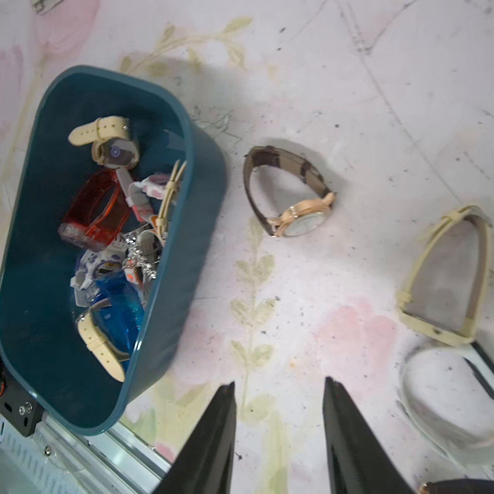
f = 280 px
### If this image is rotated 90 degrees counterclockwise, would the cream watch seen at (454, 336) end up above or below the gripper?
above

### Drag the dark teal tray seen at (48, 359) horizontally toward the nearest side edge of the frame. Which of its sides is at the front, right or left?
left

